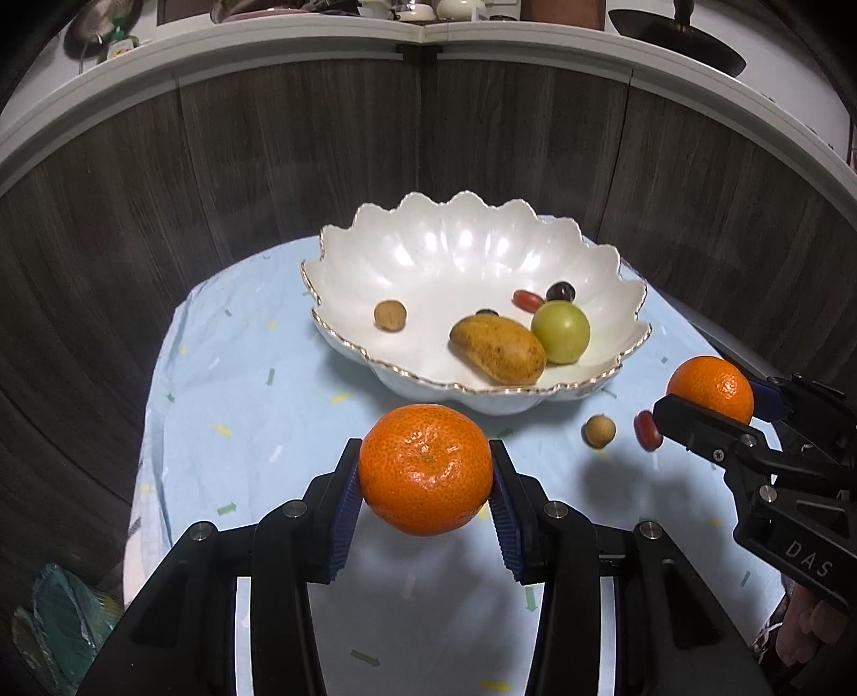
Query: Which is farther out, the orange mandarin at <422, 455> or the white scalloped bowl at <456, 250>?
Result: white scalloped bowl
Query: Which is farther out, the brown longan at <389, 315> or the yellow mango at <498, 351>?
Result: brown longan
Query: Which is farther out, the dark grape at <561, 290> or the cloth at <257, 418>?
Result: dark grape
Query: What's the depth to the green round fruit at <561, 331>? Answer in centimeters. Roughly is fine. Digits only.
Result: 23
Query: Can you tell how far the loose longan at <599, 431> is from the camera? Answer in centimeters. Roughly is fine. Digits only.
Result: 20
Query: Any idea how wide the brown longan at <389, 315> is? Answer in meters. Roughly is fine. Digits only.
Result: 0.03
